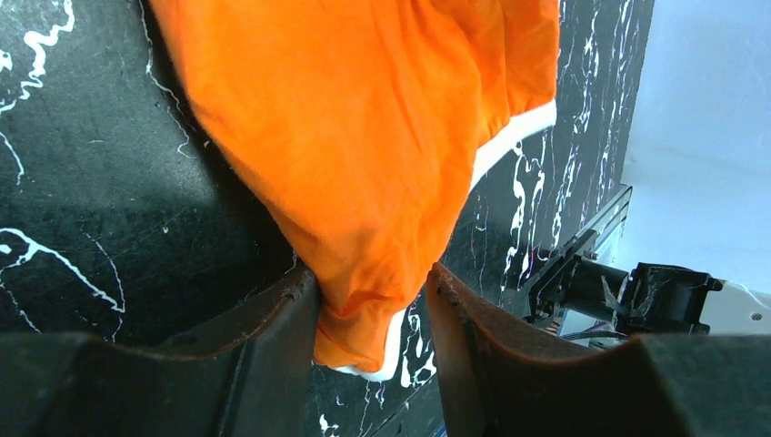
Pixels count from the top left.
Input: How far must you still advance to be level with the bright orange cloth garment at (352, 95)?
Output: 3.5 cm.
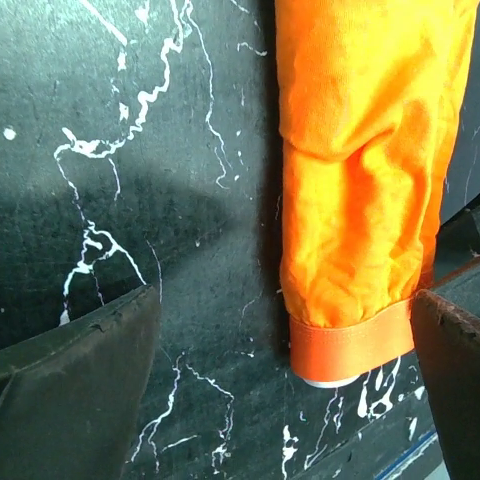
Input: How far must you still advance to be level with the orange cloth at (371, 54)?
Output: 6.7 cm.
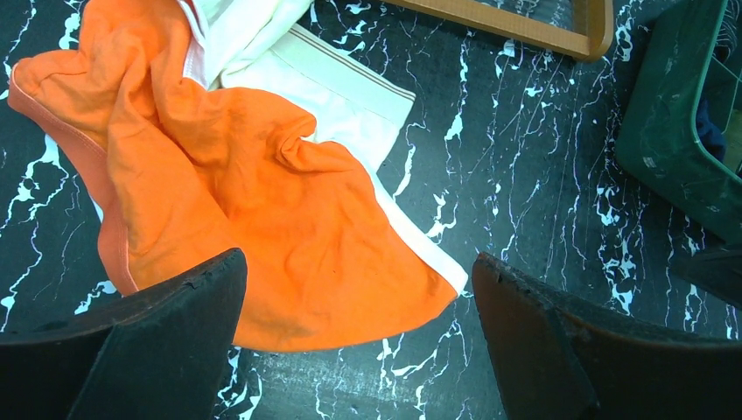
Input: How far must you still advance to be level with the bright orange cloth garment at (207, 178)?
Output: 10.4 cm.
